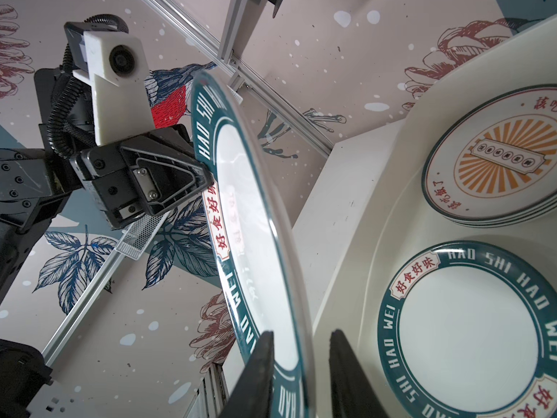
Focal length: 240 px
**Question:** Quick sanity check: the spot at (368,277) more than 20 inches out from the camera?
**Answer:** No.

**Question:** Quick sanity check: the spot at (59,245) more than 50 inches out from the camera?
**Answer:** No.

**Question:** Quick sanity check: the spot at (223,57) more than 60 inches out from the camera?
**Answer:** No.

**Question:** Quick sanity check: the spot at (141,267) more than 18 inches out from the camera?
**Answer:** Yes.

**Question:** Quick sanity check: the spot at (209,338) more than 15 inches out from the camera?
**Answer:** Yes.

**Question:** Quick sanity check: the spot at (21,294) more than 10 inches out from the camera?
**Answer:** Yes.

